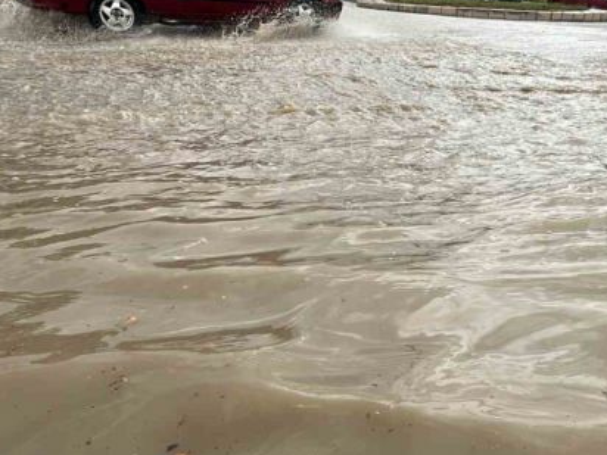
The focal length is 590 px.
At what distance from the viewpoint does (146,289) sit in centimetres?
183

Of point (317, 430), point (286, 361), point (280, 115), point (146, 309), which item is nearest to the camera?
point (317, 430)

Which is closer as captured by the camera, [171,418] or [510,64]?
[171,418]

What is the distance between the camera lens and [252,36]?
343 inches

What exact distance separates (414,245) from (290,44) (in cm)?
672

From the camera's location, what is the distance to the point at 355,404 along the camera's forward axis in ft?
4.16

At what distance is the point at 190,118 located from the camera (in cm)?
411

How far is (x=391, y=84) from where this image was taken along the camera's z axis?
5.39 m

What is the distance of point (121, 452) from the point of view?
120cm

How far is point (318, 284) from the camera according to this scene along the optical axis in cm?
180

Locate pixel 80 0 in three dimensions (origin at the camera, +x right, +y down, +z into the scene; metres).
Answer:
(-2.70, -2.79, 7.77)

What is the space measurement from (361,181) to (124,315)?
141cm

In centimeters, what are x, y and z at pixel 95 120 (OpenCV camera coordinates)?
(-133, -70, 408)

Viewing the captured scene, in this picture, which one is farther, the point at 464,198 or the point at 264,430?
the point at 464,198

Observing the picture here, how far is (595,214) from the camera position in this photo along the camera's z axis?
2.28 metres

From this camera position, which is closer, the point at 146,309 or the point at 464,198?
the point at 146,309

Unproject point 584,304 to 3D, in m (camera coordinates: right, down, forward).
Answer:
(0.81, 0.22, 1.62)

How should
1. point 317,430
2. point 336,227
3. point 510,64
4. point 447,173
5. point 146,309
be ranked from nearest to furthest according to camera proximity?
1. point 317,430
2. point 146,309
3. point 336,227
4. point 447,173
5. point 510,64

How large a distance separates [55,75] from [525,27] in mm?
12653

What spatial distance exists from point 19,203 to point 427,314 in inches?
70.0

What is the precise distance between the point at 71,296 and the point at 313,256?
0.72 metres

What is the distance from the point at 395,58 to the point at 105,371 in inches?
254

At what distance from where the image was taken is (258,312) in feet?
5.50
